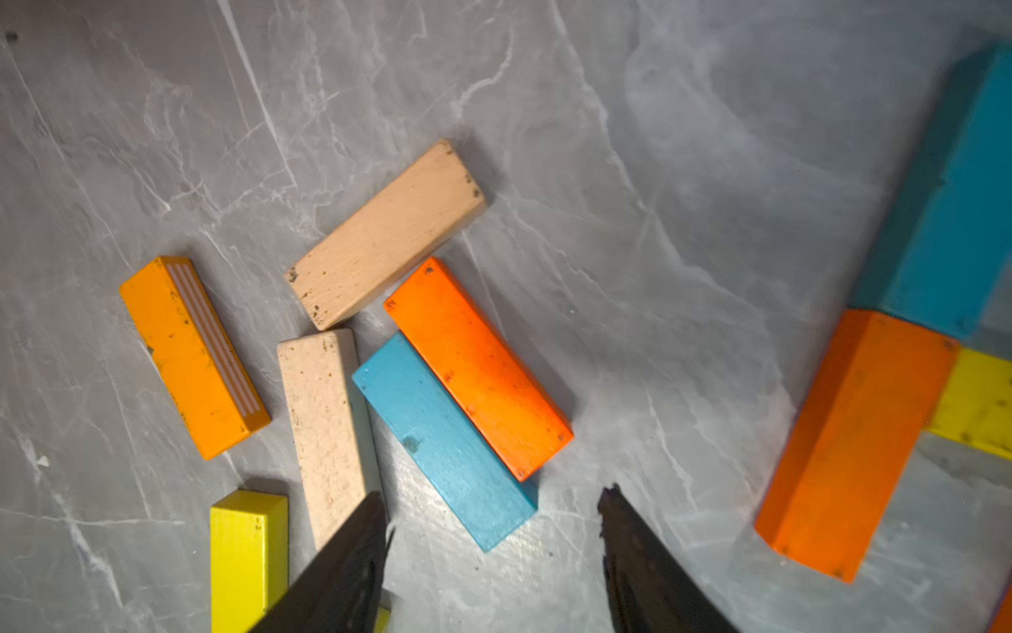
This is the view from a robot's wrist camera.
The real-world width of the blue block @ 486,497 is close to twenty-nine millimetres.
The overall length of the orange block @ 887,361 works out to ninety millimetres.
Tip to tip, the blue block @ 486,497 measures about ninety millimetres.
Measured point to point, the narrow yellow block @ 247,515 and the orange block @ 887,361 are two hundred sixty-five millimetres apart.
